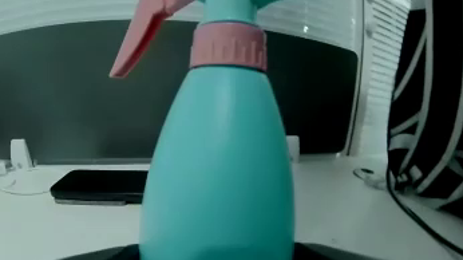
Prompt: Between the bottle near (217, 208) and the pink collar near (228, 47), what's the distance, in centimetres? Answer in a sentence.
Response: The Euclidean distance from the bottle to the pink collar measures 4.9 centimeters.

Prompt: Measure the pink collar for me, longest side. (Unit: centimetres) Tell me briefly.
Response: Lengthwise, the pink collar comes in at around 2.4 centimeters.

